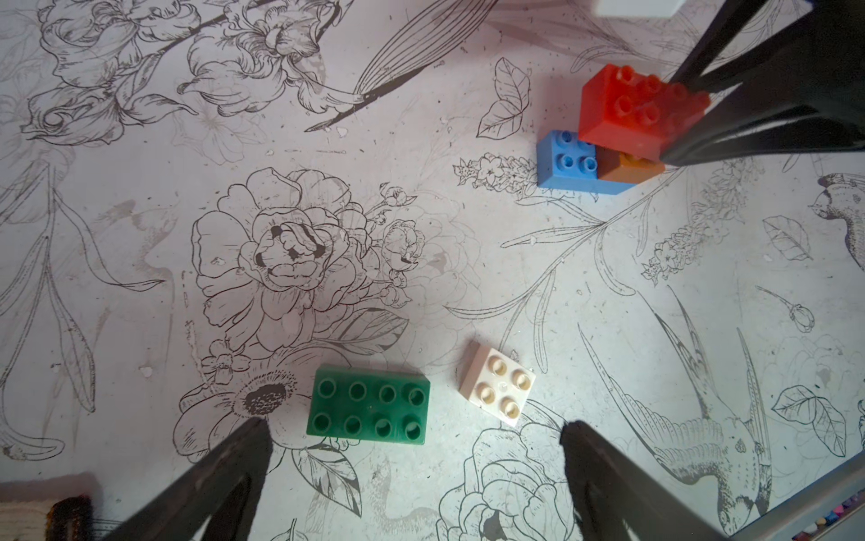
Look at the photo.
### Taking x to grow rightward, would the offset dx = x_object - x_centre for the blue brick at column 567, row 161 be positive or negative?
Positive.

### In image coordinates where y increases downward, which object has the smaller y value: the blue brick at column 567, row 161 or the green brick at column 369, row 410?
The blue brick.

### To crop the orange brick at column 630, row 169 out of this picture while leaving the white brick at column 498, row 389 in, which edge, left or right, should the crop come from?
Right.

### Suppose the robot wants the orange brick at column 630, row 169 to leave its view as fast as possible. Should it rotate the camera right or left?
Left.

### If the green brick at column 369, row 410 got shoved away from the blue brick at column 567, row 161, would it move to the right from the camera's view?
No.

